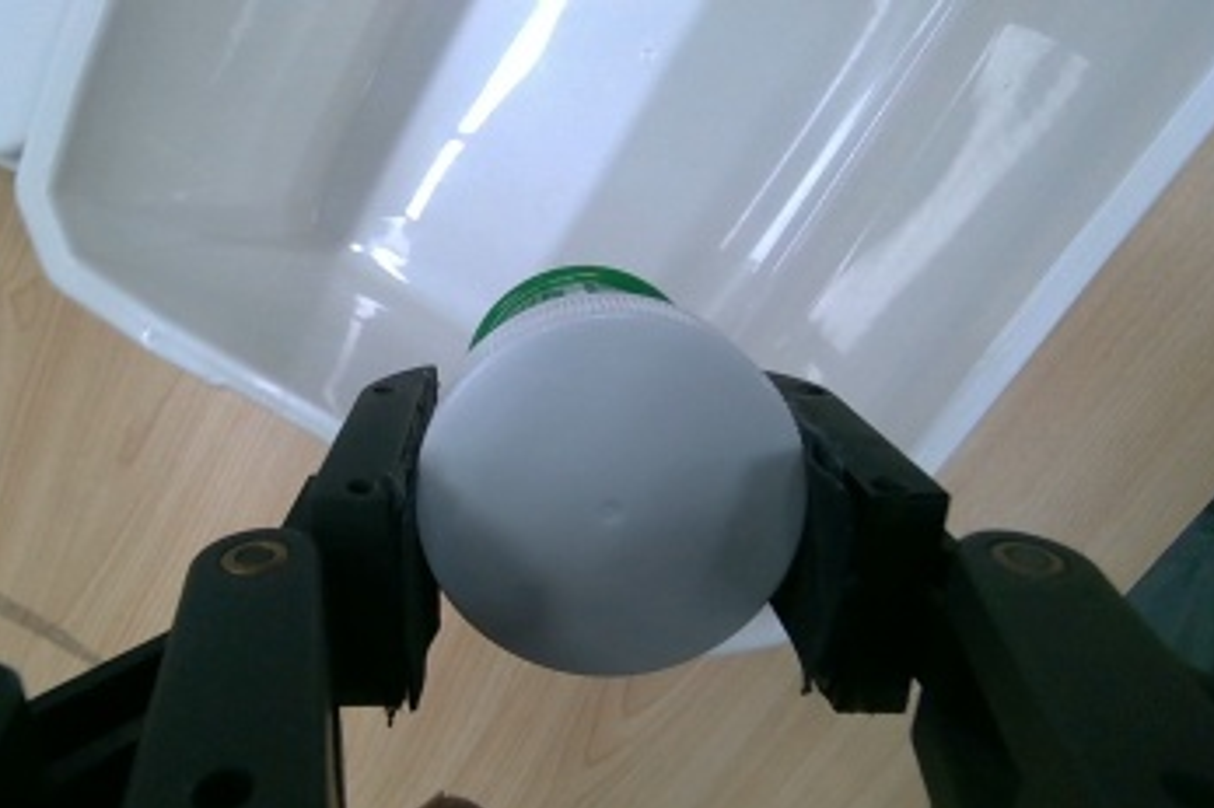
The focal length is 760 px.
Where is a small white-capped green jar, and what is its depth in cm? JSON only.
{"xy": [613, 498], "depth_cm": 8.4}
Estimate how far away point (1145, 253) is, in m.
0.25
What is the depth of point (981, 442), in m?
0.27
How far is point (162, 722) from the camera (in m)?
0.05
